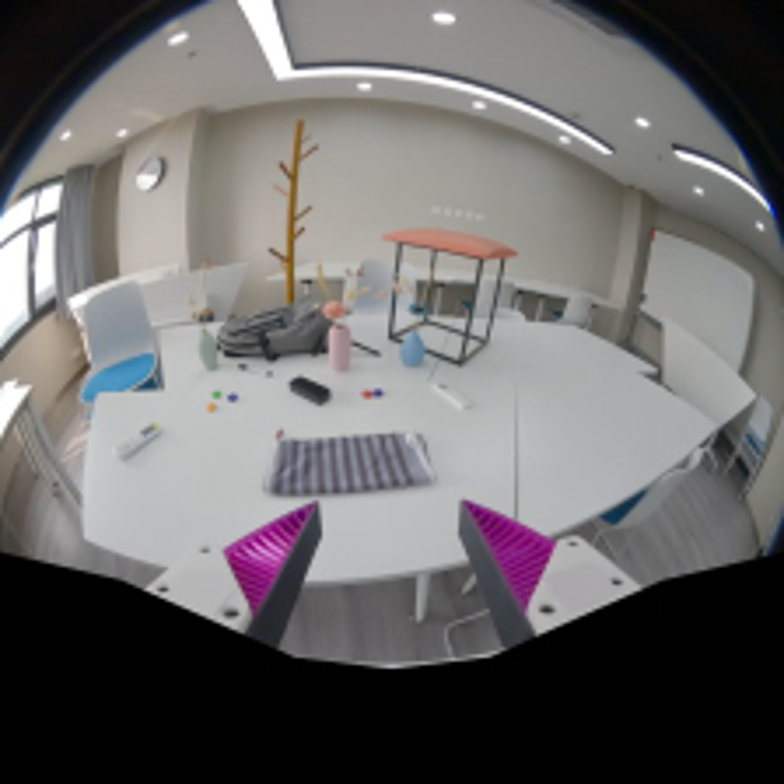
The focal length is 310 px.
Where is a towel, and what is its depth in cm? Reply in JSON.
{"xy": [355, 460], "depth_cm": 67.0}
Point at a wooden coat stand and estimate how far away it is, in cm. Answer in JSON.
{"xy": [292, 204], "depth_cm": 129.6}
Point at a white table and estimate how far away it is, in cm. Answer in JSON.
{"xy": [526, 439], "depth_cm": 79.6}
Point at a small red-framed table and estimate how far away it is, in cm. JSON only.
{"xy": [449, 243], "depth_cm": 90.5}
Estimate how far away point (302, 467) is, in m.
0.635
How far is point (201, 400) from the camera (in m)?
0.810
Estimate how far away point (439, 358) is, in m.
1.184
